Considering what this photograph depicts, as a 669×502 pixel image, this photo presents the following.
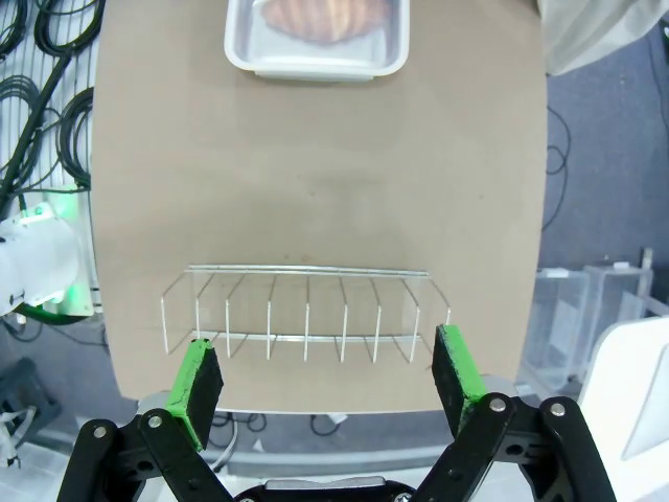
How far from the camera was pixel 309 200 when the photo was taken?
44.1 cm

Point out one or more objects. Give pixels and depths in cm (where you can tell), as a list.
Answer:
- wire rack (304, 315)
- croissant (329, 16): 35.5 cm

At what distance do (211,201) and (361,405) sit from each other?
33.6 cm

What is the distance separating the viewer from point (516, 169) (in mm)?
442

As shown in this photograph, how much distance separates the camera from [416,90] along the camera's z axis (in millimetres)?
416

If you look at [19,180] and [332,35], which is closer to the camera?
[332,35]

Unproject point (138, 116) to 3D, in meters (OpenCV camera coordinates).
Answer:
(-0.242, -0.175, 0.406)

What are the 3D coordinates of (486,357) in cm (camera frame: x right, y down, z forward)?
(21.7, 14.1, 49.8)

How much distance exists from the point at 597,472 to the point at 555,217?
1.576m

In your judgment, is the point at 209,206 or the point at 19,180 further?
the point at 19,180

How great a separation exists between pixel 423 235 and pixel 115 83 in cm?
44.1

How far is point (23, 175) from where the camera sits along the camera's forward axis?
537 millimetres

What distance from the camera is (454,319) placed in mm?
482

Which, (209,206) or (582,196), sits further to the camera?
(582,196)

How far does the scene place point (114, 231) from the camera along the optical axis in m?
0.436

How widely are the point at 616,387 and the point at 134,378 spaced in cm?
82.0

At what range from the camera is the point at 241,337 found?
1.540 ft

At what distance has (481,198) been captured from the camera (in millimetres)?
448
